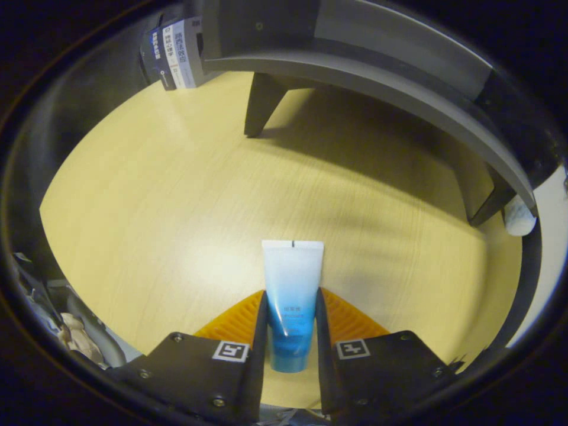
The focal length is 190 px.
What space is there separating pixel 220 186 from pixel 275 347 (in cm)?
17.8

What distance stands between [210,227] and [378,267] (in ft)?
0.537

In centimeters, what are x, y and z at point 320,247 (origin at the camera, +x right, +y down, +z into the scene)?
(2.9, 3.1, 15.1)

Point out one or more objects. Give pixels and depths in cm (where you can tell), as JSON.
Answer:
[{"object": "pale wooden tabletop", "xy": [158, 201], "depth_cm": 19.0}, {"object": "dark grey cabinet", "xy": [383, 77]}, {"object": "blue-and-white tube", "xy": [291, 301], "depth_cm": 13.0}]

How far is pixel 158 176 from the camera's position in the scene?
0.203 meters

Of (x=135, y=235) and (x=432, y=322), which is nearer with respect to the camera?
(x=432, y=322)

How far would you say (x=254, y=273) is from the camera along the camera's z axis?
0.159 meters

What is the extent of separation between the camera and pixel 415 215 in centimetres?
17.3

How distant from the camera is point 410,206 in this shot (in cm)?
17.7

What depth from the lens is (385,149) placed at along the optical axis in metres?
0.204

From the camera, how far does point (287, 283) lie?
0.453ft

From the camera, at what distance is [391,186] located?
18.6 centimetres

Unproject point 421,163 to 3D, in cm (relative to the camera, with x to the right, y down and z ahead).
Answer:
(17.4, -7.5, 19.6)

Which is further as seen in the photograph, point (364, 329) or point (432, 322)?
point (432, 322)

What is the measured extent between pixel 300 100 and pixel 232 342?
31.7 centimetres

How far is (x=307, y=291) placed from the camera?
0.442 ft

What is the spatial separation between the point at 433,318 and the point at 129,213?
0.381m

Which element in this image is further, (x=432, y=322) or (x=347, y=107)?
(x=347, y=107)
